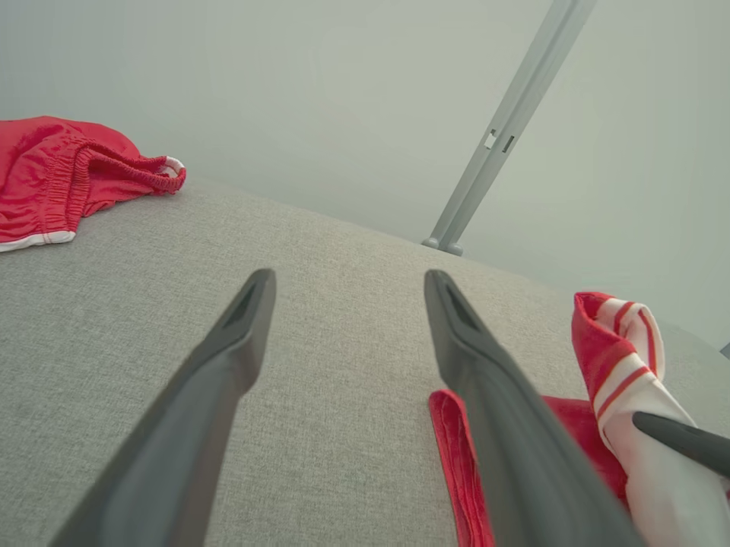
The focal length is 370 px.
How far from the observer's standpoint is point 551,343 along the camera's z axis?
41.2 centimetres

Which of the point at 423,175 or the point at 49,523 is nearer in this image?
the point at 49,523

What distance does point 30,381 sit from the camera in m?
0.194

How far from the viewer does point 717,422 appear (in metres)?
0.416

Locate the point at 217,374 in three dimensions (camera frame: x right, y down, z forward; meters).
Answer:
(-0.029, 0.020, 0.071)

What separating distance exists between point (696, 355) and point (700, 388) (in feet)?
0.399

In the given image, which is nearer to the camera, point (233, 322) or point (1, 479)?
point (233, 322)

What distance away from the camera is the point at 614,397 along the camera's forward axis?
0.216 meters

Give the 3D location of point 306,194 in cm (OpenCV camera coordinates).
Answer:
(-12.5, -17.0, 78.0)

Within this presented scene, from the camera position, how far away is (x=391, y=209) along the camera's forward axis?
0.814 metres

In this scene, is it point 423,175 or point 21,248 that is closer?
point 21,248

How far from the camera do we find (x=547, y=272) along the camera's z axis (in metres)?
0.941

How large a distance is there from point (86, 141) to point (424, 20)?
55.8 centimetres

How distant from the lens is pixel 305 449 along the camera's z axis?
22.5 centimetres

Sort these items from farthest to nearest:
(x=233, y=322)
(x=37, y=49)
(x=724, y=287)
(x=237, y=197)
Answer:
(x=724, y=287) → (x=37, y=49) → (x=237, y=197) → (x=233, y=322)

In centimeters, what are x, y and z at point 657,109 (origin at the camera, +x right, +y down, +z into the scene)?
(56.5, -31.9, 72.5)

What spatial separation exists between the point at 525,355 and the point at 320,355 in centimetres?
21.1

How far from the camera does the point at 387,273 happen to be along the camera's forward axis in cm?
40.6

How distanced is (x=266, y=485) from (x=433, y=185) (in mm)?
689

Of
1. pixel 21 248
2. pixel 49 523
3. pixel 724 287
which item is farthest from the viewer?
pixel 724 287

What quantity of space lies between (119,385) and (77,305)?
0.246 feet

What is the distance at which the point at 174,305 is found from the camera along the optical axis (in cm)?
26.9

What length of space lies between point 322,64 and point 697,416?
0.717 m
